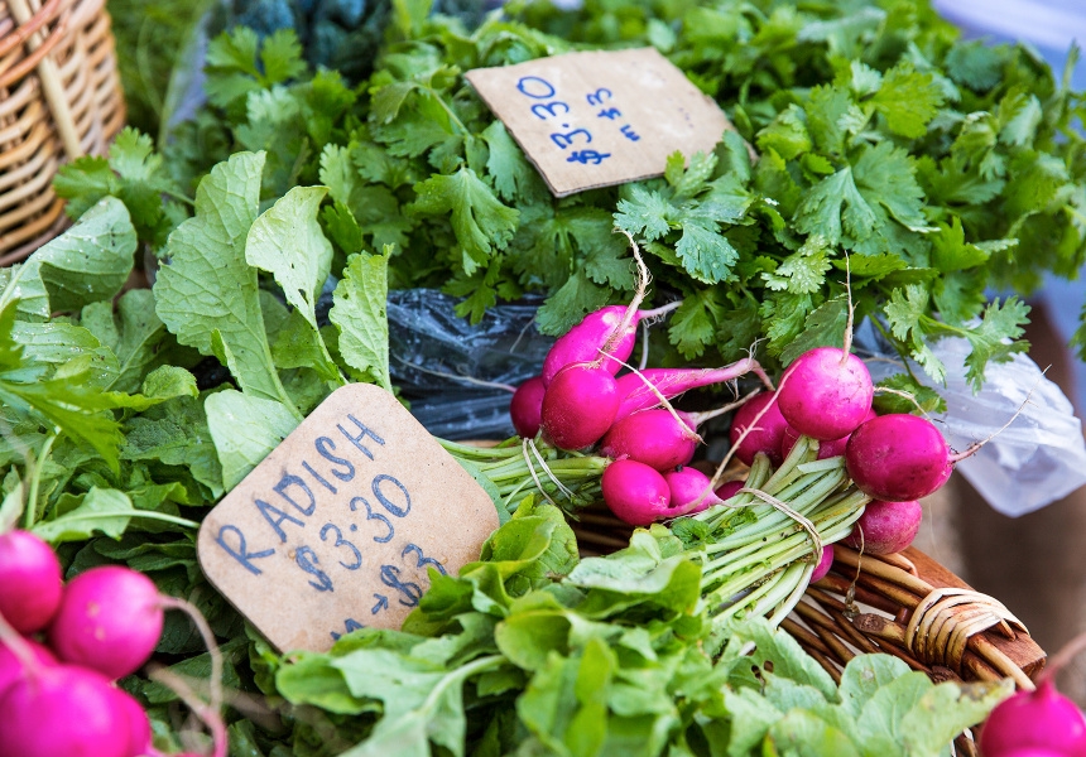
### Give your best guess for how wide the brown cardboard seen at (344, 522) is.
10.3 centimeters

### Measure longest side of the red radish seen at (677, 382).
6.4 centimeters

